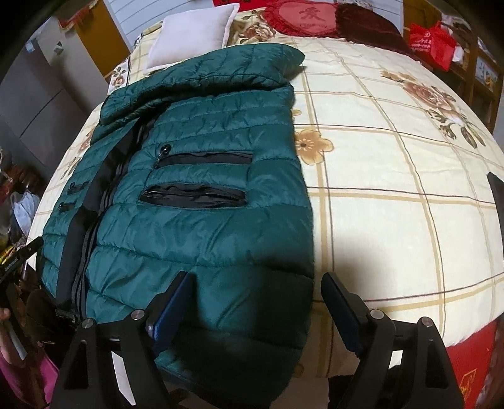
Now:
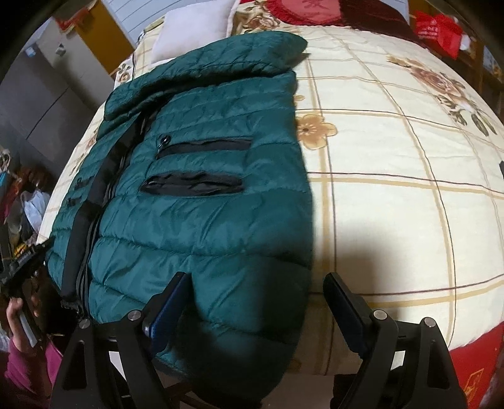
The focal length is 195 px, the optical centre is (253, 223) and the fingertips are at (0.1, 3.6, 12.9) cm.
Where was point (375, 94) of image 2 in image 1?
[369, 110]
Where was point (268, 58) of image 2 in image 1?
[268, 72]
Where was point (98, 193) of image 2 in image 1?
[94, 200]
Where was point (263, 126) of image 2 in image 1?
[265, 141]
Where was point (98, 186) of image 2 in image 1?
[94, 192]
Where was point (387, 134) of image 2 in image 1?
[380, 150]
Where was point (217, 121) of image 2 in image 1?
[218, 134]
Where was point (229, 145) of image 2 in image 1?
[231, 159]
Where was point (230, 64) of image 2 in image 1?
[230, 76]
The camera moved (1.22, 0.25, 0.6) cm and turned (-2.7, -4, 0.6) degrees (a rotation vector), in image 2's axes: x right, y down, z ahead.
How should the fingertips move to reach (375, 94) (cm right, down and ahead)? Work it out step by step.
Same point in image 1: (369, 110)
Lens distortion: too large to triangulate
Depth ≈ 17.9 cm
Right of the camera ≈ 16.3 cm
Down from the camera ≈ -17.3 cm
From the fingertips = (right, down, depth) − fingertips = (16.3, -17.3, 17.9) − (0.1, 3.6, 12.9) = (16.2, -20.9, 5.0) cm
Between the fingers? no
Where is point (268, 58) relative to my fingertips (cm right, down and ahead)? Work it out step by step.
Same point in image 1: (268, 72)
Lens distortion: too large to triangulate
Depth ≈ 19.1 cm
Right of the camera ≈ 2.0 cm
Down from the camera ≈ -22.2 cm
From the fingertips = (right, down, depth) − fingertips = (2.0, -22.2, 19.1) − (0.1, 3.6, 12.9) = (1.9, -25.8, 6.2) cm
Between the fingers? no
